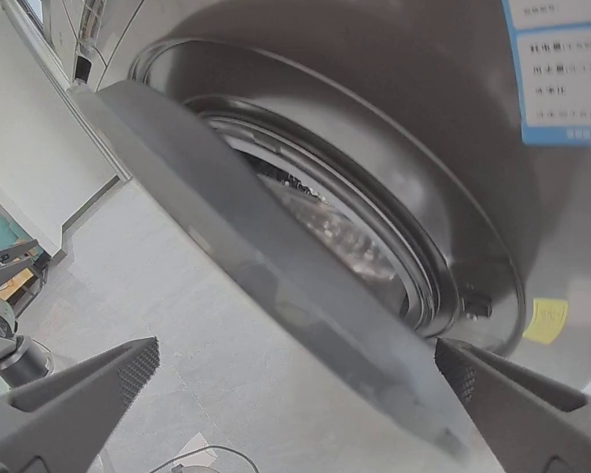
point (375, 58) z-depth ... 84 millimetres.
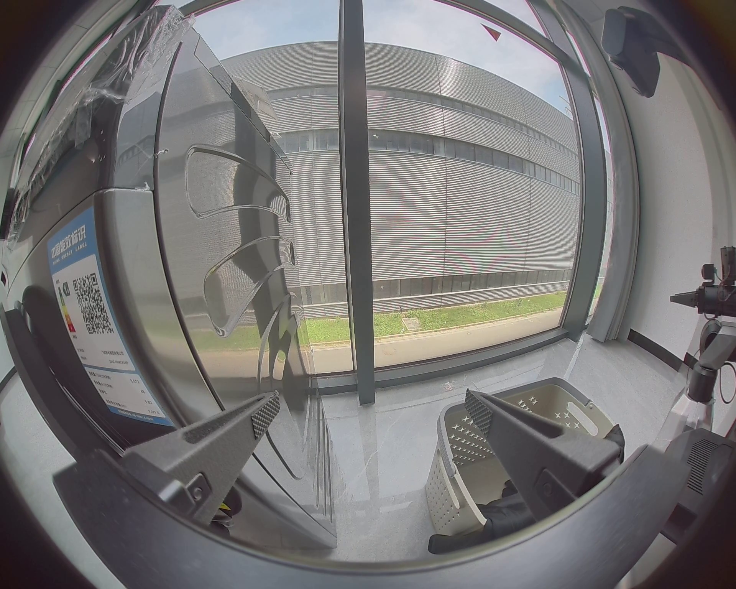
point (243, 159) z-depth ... 148 millimetres.
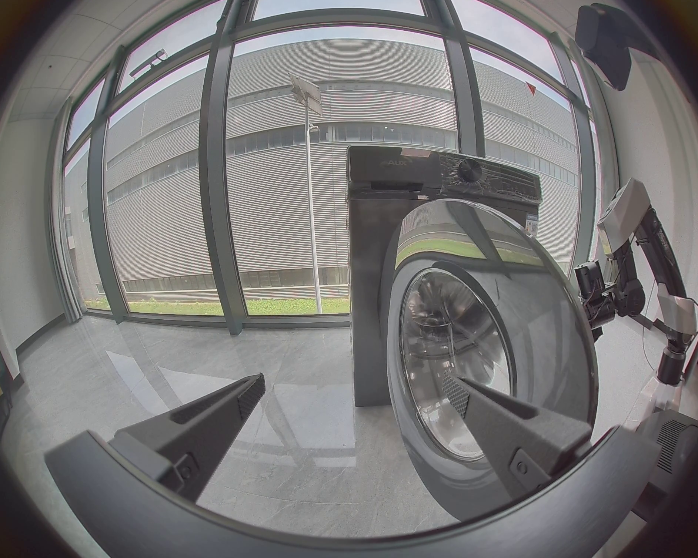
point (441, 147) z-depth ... 900 millimetres.
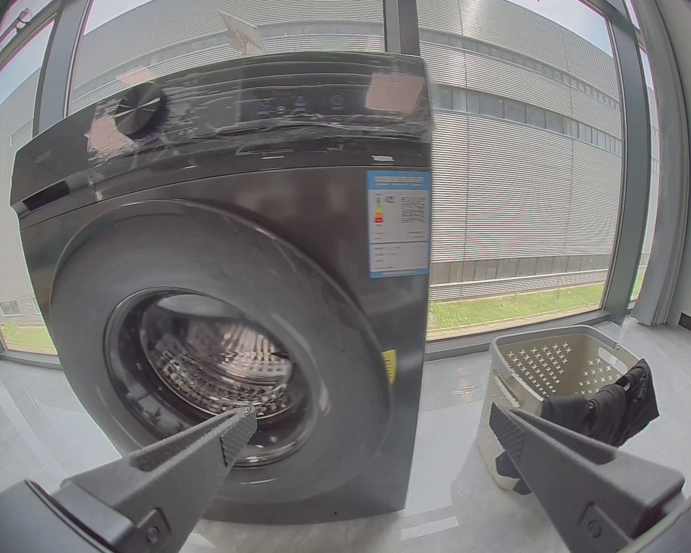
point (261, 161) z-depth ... 211 millimetres.
